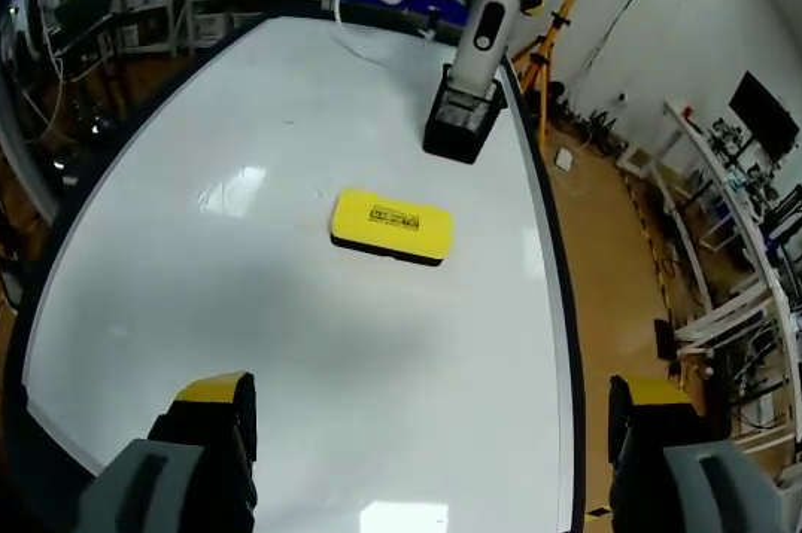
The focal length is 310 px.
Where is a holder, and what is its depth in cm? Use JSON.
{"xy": [459, 125], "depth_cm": 35.6}
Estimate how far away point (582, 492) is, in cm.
20.7
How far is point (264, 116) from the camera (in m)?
0.351
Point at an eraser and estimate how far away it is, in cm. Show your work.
Position in the image: (389, 225)
Endpoints: (333, 213), (451, 238)
Span in pixels = √((451 − 333)² + (238 − 213)²) = 121 px
Physical span ≈ 11.1 cm
Distance = focal length × physical span / span in pixels = 310 × 11.1 / 121 = 28.4 cm
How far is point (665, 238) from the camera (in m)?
1.906
